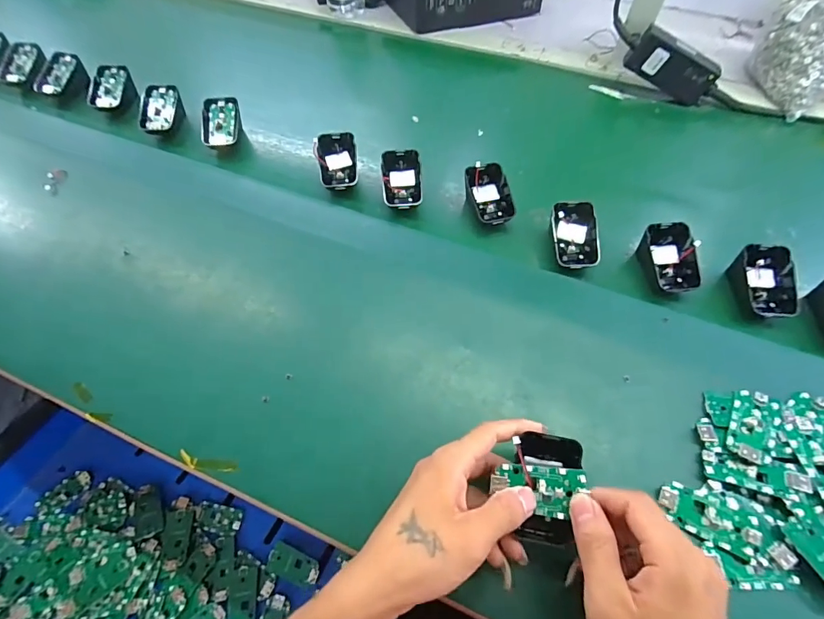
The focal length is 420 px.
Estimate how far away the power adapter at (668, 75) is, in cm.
56.8
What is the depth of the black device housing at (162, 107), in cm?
55.3
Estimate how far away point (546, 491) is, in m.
0.28
